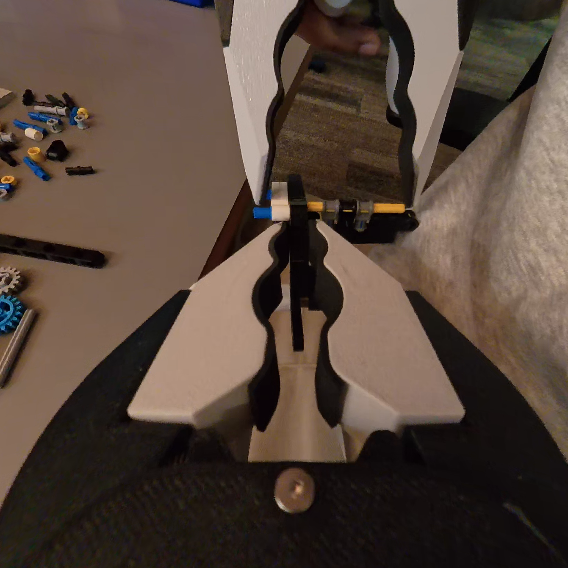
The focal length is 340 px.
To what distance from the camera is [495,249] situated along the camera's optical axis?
150mm

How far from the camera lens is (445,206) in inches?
6.65

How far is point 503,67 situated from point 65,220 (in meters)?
2.615

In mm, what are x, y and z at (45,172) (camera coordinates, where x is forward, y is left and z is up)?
(231, 159, 77)

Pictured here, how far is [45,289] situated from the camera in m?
0.195

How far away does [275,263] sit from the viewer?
0.107 m

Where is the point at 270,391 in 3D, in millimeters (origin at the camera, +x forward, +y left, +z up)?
(78, 3, -23)

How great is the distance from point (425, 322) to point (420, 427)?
2.8 cm

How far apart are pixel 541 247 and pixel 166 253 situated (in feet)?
0.637

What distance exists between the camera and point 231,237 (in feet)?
0.797

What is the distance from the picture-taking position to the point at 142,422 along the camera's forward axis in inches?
2.64

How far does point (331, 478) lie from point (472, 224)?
15.3 centimetres

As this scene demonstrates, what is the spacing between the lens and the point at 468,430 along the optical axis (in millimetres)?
63

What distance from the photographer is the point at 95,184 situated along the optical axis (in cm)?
23.6

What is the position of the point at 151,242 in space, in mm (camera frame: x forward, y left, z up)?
(217, 83, 28)

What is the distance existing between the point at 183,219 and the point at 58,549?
0.200 m

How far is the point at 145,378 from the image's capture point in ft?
0.242
